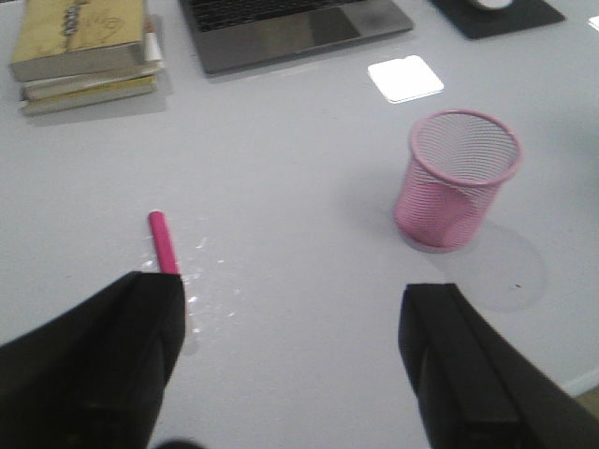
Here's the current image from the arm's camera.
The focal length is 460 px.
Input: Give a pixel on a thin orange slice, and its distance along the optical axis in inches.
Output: I can't spot any thin orange slice.
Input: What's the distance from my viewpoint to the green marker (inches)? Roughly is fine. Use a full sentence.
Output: I can't answer that: there isn't a green marker in the photo.
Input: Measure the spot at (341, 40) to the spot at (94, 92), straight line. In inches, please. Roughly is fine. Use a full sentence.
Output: The actual distance between the spot at (341, 40) and the spot at (94, 92) is close to 13 inches.
